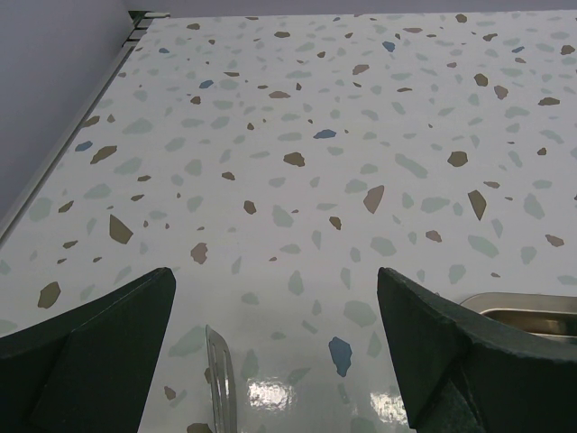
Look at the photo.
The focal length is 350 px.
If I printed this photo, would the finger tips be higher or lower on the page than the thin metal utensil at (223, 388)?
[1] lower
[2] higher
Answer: 2
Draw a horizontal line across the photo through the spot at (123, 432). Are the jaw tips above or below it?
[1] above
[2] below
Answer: 1
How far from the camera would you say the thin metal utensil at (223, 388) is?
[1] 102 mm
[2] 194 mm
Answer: 2
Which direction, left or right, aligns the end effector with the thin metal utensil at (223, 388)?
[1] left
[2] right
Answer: 1
